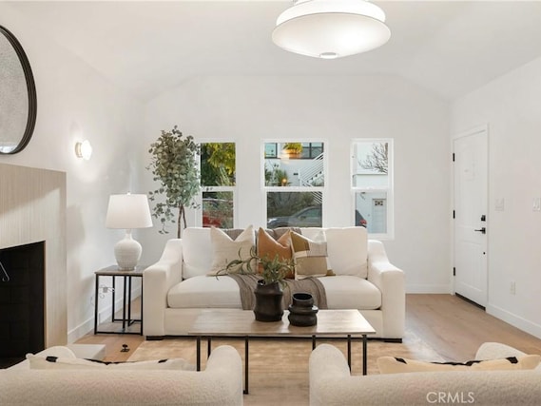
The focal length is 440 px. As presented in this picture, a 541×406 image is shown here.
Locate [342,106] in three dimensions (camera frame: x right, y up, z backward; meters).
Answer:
(0.93, 1.23, -5.69)

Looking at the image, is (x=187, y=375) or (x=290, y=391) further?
(x=290, y=391)

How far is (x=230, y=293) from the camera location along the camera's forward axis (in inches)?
144

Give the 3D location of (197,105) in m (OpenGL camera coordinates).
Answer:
(-0.95, 1.27, -5.71)

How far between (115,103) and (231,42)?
1.44 m

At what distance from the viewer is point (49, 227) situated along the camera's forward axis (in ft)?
10.3

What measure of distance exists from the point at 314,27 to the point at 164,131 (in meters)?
3.34

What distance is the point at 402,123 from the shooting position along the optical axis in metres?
5.67

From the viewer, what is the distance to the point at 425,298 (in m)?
5.37

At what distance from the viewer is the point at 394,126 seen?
567cm

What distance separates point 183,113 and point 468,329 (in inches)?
161

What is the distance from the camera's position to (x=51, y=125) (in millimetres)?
3470

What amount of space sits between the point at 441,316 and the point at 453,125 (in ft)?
7.91

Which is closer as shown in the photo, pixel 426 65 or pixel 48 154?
pixel 48 154

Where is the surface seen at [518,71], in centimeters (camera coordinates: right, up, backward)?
(230, 122, -412)

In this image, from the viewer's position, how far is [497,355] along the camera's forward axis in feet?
4.78

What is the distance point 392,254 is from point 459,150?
152cm

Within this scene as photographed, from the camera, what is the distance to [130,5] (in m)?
3.40

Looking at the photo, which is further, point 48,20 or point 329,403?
point 48,20

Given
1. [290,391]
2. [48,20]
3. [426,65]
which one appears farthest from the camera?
[426,65]

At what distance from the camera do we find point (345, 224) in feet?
18.8

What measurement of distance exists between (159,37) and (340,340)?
3.18m

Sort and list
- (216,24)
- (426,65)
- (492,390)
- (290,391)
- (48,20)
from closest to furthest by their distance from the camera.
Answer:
(492,390) < (290,391) < (48,20) < (216,24) < (426,65)
